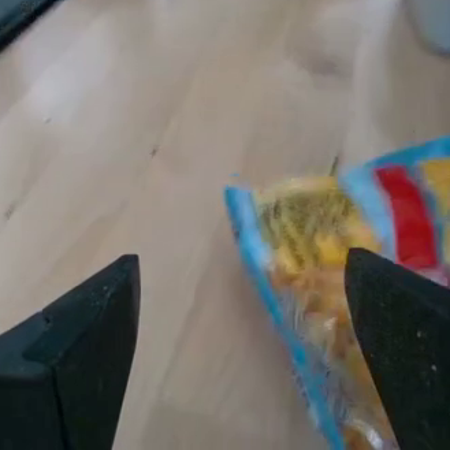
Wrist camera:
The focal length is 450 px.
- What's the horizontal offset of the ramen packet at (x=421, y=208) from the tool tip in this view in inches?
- Right by 2.9 inches
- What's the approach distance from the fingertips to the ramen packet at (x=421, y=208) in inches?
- ~2.2 inches
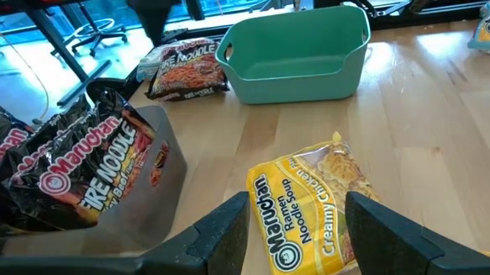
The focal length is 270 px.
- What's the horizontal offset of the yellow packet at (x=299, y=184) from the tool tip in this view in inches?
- Right by 0.6 inches
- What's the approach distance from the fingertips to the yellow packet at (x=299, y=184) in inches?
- ~5.4 inches
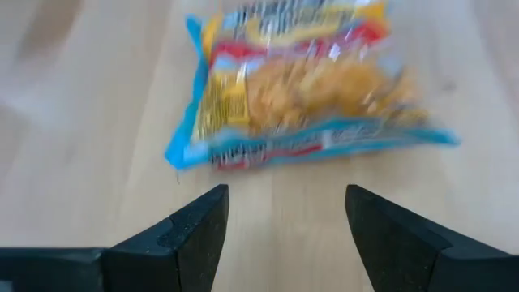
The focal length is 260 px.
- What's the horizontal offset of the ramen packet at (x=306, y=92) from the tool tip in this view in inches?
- Right by 0.5 inches
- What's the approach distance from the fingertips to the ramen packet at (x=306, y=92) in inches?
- ~1.5 inches
